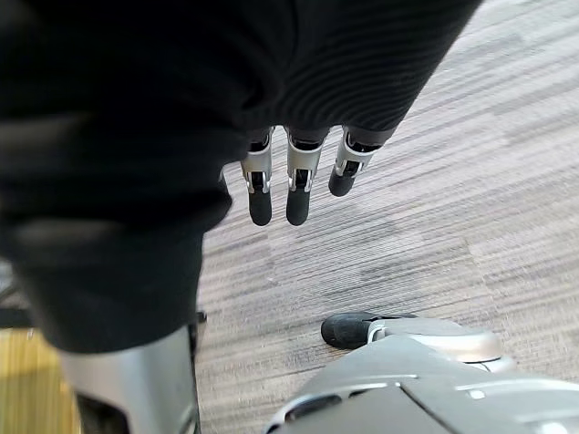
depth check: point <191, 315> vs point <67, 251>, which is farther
Between point <191, 315> and point <67, 251>, the one lying at greater depth is point <191, 315>.

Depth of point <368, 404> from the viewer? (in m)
Point <368, 404> has a depth from the camera of 0.113 m.

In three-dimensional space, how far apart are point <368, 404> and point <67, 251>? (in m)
Point <368, 404> and point <67, 251> are 0.123 m apart.

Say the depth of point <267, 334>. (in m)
In camera coordinates, point <267, 334> has a depth of 0.553 m.

